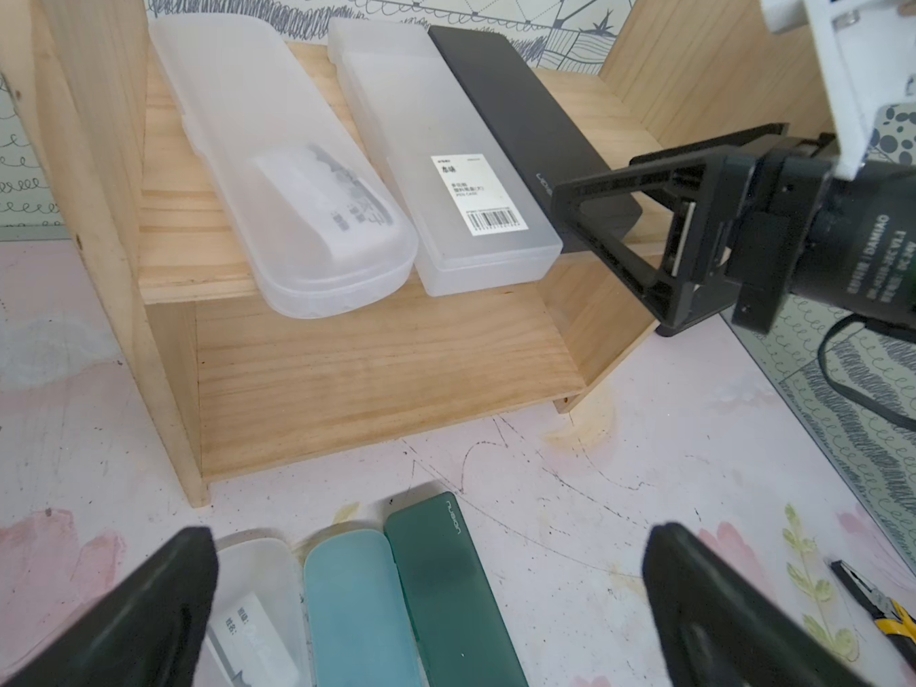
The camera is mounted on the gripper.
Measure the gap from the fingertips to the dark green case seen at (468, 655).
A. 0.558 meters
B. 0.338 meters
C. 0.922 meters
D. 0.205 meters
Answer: B. 0.338 meters
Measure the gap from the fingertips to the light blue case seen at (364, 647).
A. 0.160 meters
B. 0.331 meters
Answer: B. 0.331 meters
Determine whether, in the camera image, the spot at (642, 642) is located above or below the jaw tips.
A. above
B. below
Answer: B. below
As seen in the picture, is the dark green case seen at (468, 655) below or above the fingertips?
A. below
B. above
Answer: A. below
